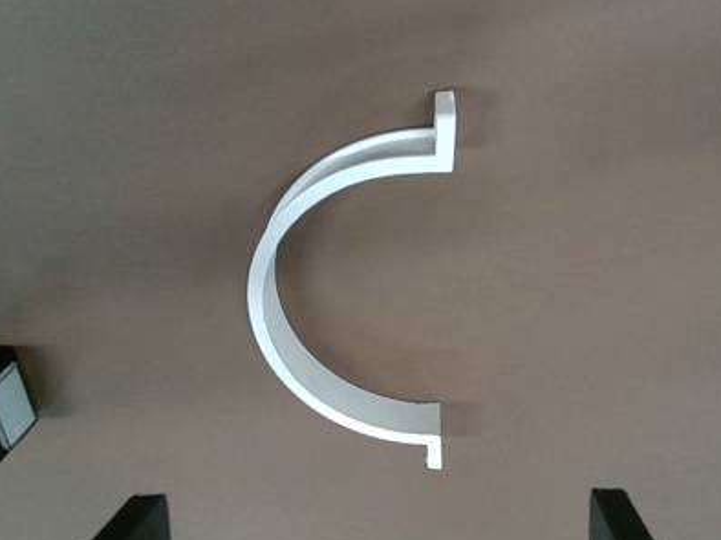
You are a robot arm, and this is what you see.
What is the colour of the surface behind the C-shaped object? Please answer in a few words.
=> Brownish beige.
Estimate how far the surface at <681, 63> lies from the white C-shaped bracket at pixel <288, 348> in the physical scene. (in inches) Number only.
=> 8.6
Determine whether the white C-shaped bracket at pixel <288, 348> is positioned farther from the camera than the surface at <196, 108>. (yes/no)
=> Yes
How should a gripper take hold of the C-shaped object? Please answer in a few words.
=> Pinch the curved band gently across its thickness.
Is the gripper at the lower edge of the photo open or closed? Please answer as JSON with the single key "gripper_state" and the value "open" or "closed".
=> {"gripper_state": "open"}
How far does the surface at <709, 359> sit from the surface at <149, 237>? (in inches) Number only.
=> 11.1
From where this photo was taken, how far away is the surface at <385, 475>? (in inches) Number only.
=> 16.2
